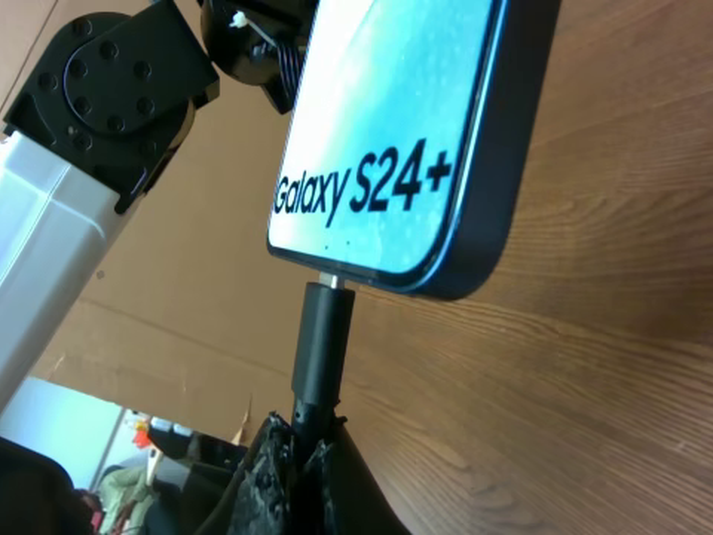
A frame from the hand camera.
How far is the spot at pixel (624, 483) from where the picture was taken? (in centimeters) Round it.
35 centimetres.
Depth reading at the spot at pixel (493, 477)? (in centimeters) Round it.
46 centimetres.
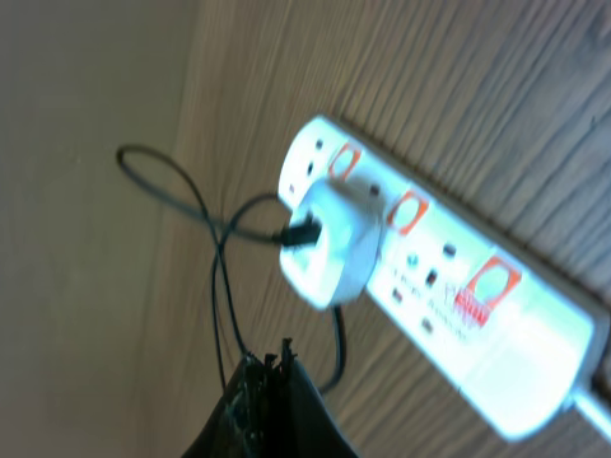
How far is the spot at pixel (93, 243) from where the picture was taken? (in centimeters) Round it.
55 centimetres.
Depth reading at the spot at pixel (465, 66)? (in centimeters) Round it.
21 centimetres.
